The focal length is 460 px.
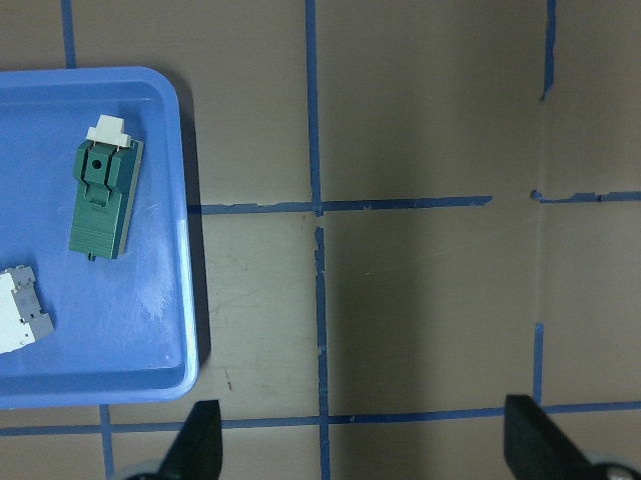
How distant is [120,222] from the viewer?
0.46 m

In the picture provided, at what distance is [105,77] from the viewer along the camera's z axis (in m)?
0.44

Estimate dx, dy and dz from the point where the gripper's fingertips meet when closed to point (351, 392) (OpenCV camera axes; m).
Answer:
(0.018, 0.109, 0.353)

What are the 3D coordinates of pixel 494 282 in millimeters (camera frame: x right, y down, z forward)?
(185, 44, 503)

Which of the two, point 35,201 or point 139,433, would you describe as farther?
point 139,433

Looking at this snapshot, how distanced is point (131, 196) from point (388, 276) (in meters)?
0.28

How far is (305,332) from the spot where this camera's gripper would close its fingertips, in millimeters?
347

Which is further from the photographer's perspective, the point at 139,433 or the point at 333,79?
the point at 139,433

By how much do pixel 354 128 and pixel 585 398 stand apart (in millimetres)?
398

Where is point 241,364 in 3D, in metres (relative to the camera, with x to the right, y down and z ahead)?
(-0.089, 0.134, 0.505)

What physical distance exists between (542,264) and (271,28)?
0.38m

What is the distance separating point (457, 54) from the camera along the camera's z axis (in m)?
0.47

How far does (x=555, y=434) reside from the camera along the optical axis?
4.65 inches

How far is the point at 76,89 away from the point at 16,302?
0.22 metres

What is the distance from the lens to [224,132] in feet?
1.56

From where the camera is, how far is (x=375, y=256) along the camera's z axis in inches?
19.51

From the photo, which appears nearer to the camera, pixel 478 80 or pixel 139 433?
pixel 478 80

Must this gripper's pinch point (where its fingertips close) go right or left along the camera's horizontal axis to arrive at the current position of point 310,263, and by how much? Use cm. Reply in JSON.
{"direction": "left", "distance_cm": 2.6}

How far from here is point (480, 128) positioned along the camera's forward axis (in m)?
0.48

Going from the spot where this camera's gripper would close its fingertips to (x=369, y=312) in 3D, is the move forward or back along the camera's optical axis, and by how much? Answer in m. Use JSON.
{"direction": "forward", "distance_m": 0.343}

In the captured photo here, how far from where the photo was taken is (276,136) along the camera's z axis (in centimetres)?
47.7

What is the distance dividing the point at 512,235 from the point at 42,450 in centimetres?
56.5

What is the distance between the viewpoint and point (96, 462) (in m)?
0.51

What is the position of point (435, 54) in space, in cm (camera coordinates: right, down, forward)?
(11.4, -19.1, 47.2)

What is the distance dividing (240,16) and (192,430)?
43.8 cm
